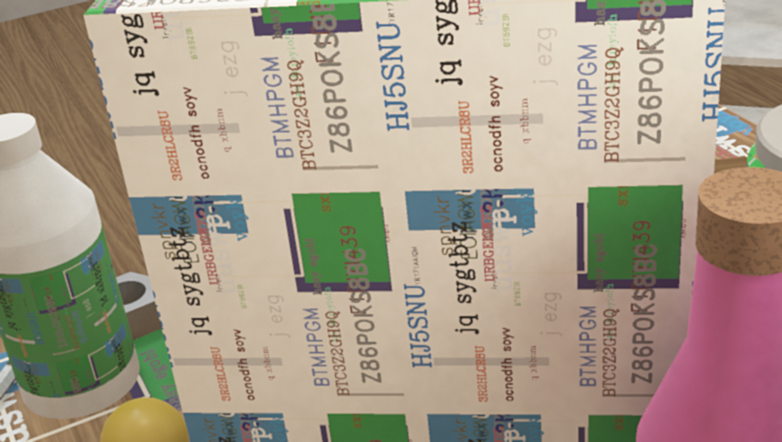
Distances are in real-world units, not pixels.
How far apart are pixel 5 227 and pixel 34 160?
0.04 meters

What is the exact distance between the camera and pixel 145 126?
1.193 feet

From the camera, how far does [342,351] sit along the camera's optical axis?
1.327ft

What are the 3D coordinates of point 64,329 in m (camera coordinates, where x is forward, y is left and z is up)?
(0.591, 0.167, -0.056)

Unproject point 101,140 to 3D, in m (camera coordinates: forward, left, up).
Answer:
(2.498, 0.626, 0.175)

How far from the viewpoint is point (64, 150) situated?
2474 mm

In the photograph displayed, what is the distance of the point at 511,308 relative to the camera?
0.39 m

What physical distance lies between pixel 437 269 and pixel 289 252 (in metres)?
0.05

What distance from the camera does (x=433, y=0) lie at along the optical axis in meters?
0.33

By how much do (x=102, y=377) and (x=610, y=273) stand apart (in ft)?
1.11

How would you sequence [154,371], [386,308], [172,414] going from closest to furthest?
[386,308], [172,414], [154,371]

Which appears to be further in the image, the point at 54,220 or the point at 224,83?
the point at 54,220

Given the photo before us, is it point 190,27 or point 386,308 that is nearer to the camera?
point 190,27

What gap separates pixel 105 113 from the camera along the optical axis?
2.61 metres

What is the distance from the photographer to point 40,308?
1.907 feet

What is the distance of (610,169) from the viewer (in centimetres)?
35.4

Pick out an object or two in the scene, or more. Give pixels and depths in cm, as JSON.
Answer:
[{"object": "bottle", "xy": [57, 284], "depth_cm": 57.8}]

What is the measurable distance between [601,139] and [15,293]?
345 millimetres
